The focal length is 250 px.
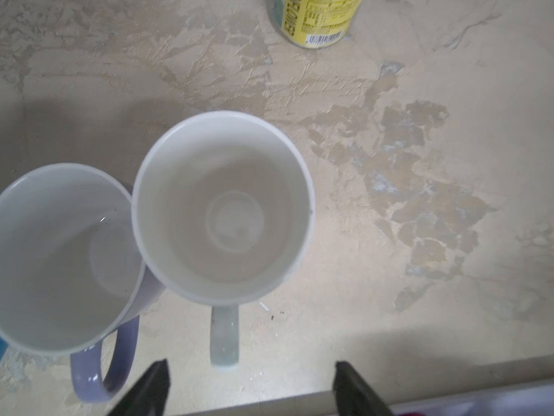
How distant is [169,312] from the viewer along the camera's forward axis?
197mm

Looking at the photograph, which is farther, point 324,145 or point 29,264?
point 324,145

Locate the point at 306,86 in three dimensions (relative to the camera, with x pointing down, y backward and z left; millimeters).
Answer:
(-104, -234, -25)

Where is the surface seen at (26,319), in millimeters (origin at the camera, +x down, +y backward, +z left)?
(54, -119, 130)

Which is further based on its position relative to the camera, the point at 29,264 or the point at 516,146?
the point at 516,146

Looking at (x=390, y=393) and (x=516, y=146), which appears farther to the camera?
(x=516, y=146)

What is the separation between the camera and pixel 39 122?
0.20 meters

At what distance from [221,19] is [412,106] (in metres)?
0.19

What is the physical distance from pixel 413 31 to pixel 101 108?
0.969 ft

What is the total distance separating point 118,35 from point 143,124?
0.283 feet

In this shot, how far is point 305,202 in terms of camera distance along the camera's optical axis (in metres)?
0.12

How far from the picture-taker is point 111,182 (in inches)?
4.82

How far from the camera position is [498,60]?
0.26 m

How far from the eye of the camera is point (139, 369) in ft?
0.62

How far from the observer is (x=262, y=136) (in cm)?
12.4

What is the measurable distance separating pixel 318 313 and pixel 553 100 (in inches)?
11.04

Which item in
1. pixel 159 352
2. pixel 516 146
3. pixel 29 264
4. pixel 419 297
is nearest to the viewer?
pixel 29 264

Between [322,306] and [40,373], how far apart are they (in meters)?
0.23

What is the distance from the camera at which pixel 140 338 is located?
0.632 feet

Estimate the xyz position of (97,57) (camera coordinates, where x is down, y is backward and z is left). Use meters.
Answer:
(-0.129, -0.215, 0.165)

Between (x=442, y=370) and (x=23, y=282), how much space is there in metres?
0.30

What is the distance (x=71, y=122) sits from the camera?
0.21m

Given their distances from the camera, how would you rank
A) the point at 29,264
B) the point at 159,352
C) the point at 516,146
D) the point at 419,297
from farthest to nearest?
the point at 516,146 > the point at 419,297 > the point at 159,352 > the point at 29,264
